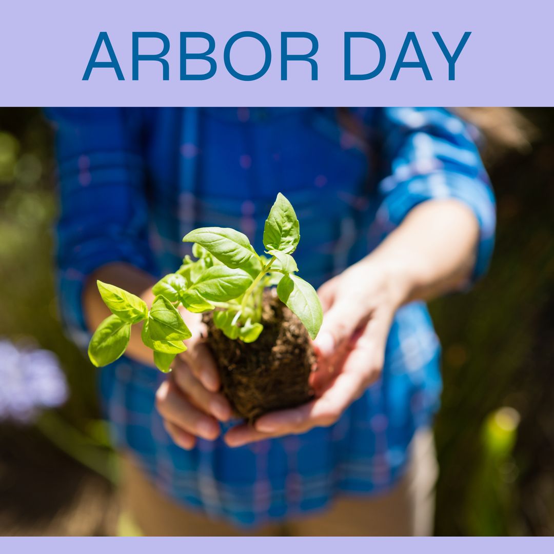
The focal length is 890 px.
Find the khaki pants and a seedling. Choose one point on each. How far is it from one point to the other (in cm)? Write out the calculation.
Khaki pants: at (330, 522), depth ≈ 105.5 cm
Seedling: at (212, 291), depth ≈ 68.9 cm
Offset across the image ≈ 30.3 cm
Depth offset = 105.5 - 68.9 = 36.6 cm
Distance = sqrt(offset across the image^2 + depth offset^2) = sqrt(30.3^2 + 36.6^2) = 47.5 cm
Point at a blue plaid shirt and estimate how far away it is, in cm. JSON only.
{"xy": [237, 191], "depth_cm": 96.4}
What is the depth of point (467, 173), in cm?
100.6
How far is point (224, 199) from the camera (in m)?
0.96
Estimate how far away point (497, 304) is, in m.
1.39
